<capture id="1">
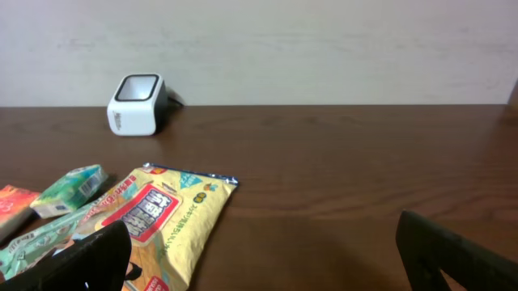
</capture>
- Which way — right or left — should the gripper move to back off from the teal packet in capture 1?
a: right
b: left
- a
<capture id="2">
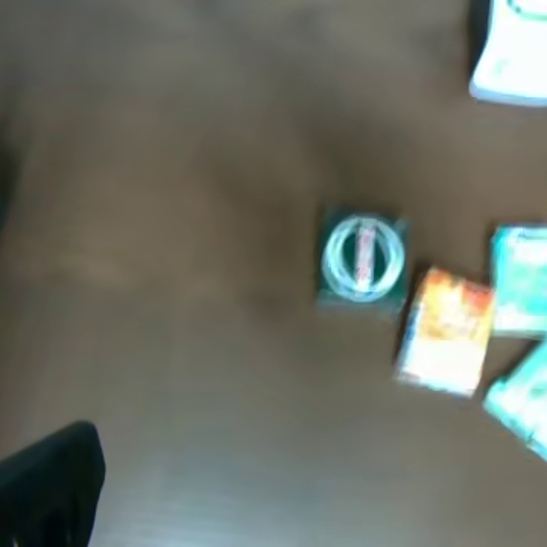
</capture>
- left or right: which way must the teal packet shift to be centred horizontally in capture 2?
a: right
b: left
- b
